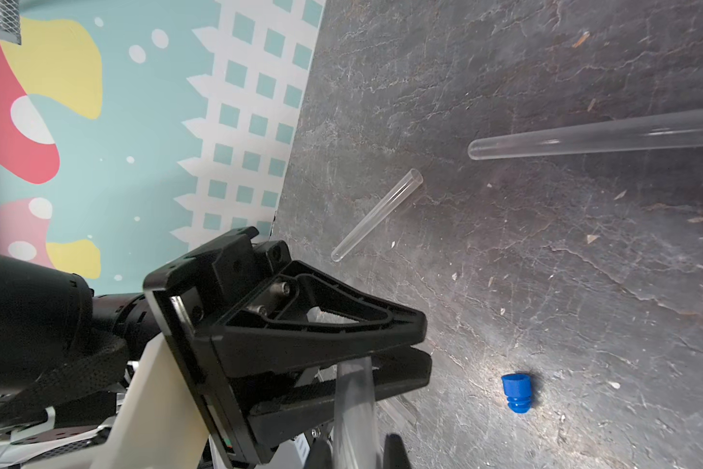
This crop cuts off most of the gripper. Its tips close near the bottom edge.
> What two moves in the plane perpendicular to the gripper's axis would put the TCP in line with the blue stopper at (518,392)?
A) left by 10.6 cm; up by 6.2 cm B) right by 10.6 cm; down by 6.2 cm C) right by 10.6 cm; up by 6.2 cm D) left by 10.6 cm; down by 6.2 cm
B) right by 10.6 cm; down by 6.2 cm
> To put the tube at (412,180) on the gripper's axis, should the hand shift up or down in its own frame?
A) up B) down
A) up
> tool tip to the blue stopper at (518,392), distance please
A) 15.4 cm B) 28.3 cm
A) 15.4 cm
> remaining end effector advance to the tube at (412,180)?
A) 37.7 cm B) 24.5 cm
B) 24.5 cm
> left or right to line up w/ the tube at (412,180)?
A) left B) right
B) right
